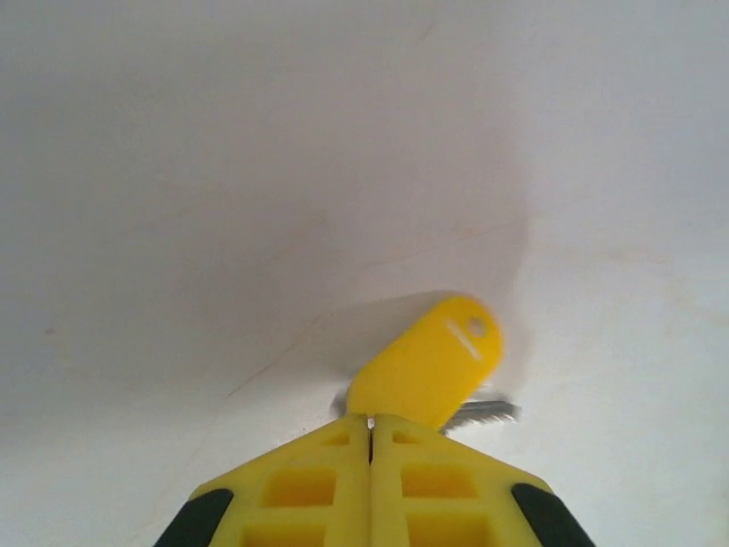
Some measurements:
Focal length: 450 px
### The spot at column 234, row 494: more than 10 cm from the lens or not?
nope

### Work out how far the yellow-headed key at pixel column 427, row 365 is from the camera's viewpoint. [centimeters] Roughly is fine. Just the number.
11

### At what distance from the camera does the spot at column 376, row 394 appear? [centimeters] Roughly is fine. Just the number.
11

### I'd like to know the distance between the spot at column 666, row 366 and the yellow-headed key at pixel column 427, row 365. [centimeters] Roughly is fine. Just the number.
8

